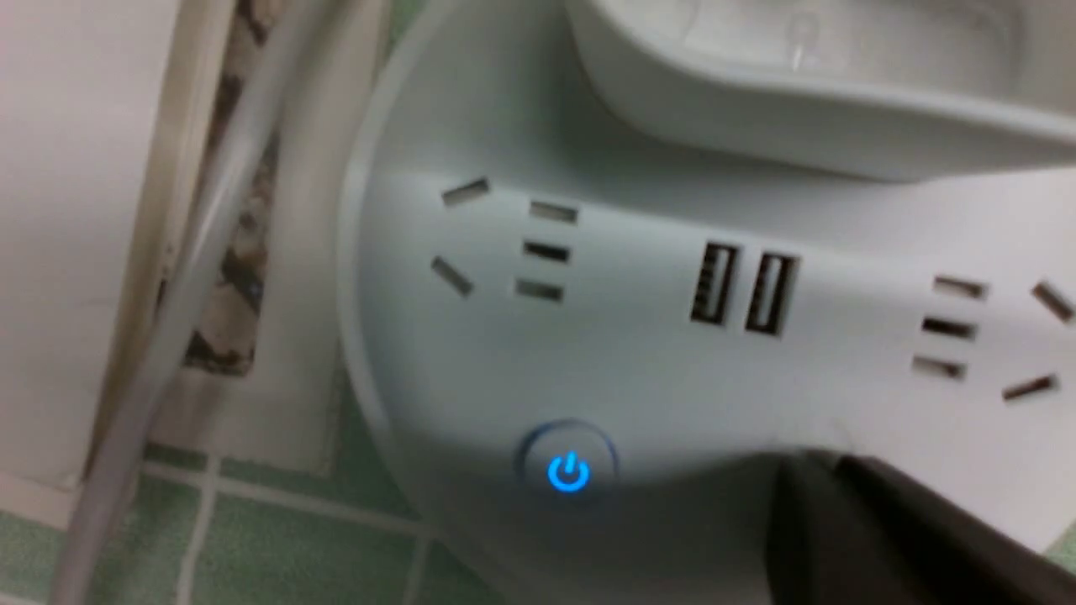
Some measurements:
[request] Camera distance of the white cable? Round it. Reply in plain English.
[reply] I'd estimate 0.12 metres.
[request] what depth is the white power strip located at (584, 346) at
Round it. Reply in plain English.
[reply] It's roughly 0.12 metres from the lens.
